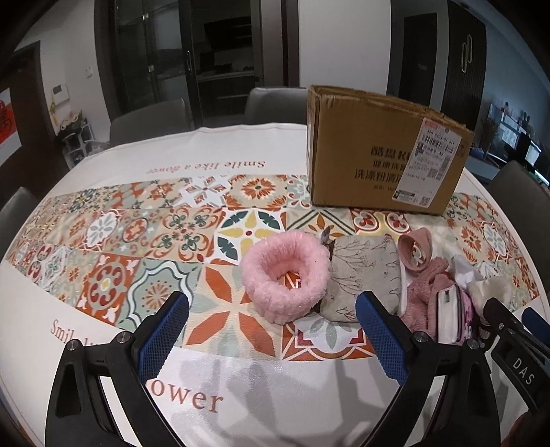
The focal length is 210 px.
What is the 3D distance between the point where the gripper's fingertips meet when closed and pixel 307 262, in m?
0.053

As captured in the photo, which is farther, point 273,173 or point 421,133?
point 273,173

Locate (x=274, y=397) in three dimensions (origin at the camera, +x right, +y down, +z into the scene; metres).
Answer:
(0.002, 0.131, 0.133)

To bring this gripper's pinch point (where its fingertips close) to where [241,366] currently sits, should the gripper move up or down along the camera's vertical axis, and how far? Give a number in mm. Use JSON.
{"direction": "down", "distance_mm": 77}

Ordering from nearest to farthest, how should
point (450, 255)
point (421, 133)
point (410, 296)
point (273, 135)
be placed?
point (410, 296) → point (421, 133) → point (450, 255) → point (273, 135)

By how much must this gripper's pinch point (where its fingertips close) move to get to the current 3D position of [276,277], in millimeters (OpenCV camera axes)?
(4, 7, 68)

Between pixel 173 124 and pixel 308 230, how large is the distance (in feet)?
2.052

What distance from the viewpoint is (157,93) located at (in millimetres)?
1188

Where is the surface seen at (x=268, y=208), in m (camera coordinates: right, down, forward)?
(-0.005, -0.036, 0.291)

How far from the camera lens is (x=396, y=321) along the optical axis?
78 mm

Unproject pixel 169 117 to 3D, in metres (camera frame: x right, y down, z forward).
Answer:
(-0.350, -0.398, 0.581)

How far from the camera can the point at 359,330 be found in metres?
0.169

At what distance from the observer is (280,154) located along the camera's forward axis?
413 millimetres

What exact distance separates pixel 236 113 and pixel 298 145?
3.061 m

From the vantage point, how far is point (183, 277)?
216 millimetres

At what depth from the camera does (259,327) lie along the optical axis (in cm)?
17.8

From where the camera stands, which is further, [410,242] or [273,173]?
[273,173]

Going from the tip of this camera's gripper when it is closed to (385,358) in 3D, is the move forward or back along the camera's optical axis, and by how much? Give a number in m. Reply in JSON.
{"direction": "back", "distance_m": 0.059}

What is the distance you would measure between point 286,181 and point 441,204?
0.261m

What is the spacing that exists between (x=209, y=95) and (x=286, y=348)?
140.34 inches

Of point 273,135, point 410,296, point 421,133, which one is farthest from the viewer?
point 273,135

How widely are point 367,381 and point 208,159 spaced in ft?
1.500

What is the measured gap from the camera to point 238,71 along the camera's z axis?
2.532 meters

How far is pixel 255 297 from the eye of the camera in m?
0.157

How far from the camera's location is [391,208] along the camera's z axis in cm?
27.2

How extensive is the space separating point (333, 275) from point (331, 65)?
134.4cm
